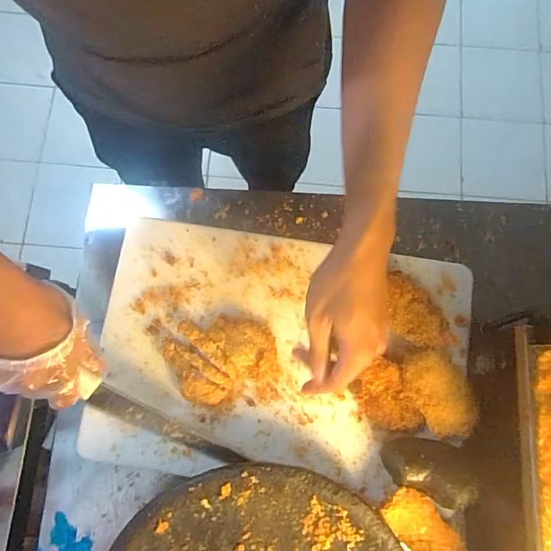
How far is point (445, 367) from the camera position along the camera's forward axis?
47.5 centimetres

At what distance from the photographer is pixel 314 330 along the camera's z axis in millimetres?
348

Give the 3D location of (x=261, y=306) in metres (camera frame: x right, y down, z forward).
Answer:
(-0.018, 0.039, 0.522)

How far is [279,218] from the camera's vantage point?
21.84 inches

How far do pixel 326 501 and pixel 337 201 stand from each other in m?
0.360

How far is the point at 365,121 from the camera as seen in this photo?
1.114ft

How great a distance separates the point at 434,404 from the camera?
1.506 feet

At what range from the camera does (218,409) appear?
500 mm

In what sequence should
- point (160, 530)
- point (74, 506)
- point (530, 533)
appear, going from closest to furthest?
1. point (530, 533)
2. point (160, 530)
3. point (74, 506)

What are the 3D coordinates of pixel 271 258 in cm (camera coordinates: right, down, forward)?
(-0.5, -2.3, 53.1)

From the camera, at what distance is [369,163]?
1.088ft

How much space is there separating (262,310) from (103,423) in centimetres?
23.1

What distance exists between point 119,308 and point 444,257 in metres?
0.426

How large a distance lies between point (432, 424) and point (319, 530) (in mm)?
165

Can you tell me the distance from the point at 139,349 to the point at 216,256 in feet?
0.489

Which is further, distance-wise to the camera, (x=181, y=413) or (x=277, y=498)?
(x=181, y=413)

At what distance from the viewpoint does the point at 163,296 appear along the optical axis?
0.521 m

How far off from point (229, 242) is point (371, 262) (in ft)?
0.810

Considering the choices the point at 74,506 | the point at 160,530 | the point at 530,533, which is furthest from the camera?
the point at 74,506

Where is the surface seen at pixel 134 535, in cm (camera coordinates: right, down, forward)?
(-14.0, 25.9, 41.7)

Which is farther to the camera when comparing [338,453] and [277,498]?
[338,453]

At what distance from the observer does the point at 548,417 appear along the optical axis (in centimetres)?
38.9

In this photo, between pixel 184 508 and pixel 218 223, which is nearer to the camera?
pixel 184 508
